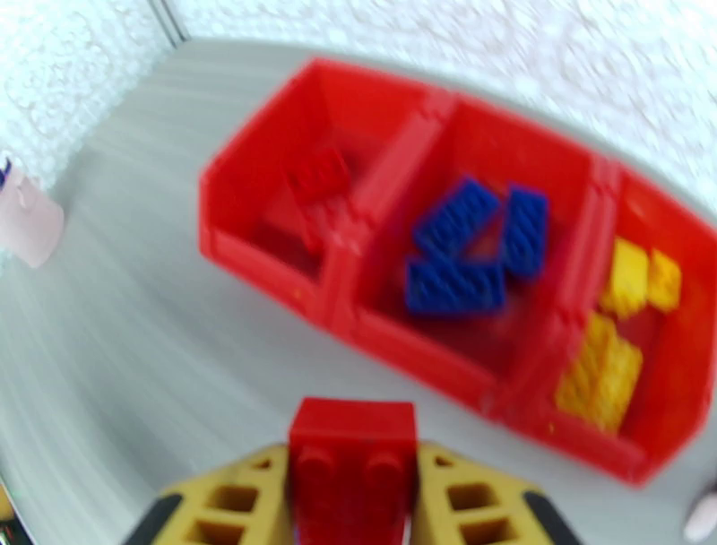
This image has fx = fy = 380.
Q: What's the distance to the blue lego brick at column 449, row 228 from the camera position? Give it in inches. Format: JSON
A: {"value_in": 9.8}
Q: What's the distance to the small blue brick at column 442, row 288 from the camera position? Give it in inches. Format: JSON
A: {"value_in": 9.3}
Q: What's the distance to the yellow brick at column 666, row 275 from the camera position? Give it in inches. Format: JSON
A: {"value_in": 8.1}
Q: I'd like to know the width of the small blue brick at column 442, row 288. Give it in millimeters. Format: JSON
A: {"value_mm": 34}
